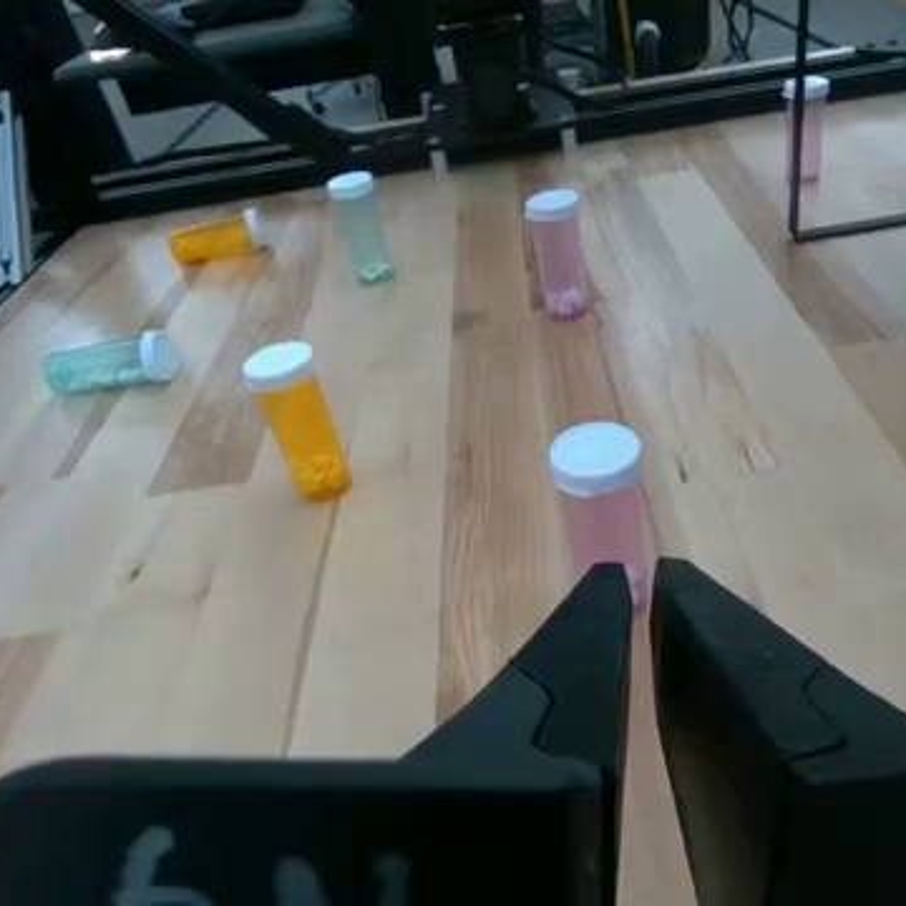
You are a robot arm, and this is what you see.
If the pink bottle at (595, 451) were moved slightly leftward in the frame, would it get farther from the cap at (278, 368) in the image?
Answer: no
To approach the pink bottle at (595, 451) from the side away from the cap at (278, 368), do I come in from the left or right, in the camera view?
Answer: right
